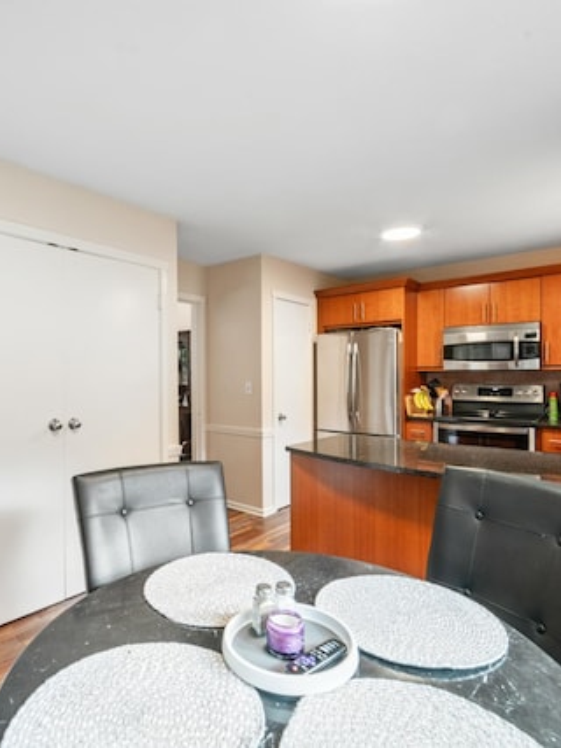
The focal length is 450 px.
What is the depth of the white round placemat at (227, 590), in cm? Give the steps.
Opposite edges: (142, 590), (293, 583)
True size parallel to the image plane: about 38.4 cm
Size in pixels = sqrt((293 - 142)^2 + (590 - 583)^2) = 151 px
Distance = focal length * true size / size in pixels = 450 * 38.4 / 151 = 114.4 cm
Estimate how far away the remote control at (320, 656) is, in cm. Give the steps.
Opposite edges: (292, 673), (345, 643)
True size parallel to the image plane: about 11.1 cm
Size in pixels = sqrt((345 - 292)^2 + (673 - 643)^2) = 61 px
Distance = focal length * true size / size in pixels = 450 * 11.1 / 61 = 81.9 cm
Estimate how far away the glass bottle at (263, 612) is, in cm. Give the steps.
Opposite edges: (265, 582), (261, 636)
True size parallel to the image plane: about 11.1 cm
Size in pixels = sqrt((265 - 261)^2 + (636 - 582)^2) = 54 px
Distance = focal length * true size / size in pixels = 450 * 11.1 / 54 = 92.5 cm
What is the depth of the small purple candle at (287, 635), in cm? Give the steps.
Opposite edges: (287, 610), (287, 660)
True size parallel to the image plane: about 9.1 cm
Size in pixels = 660 - 610 = 50 px
Distance = focal length * true size / size in pixels = 450 * 9.1 / 50 = 81.9 cm
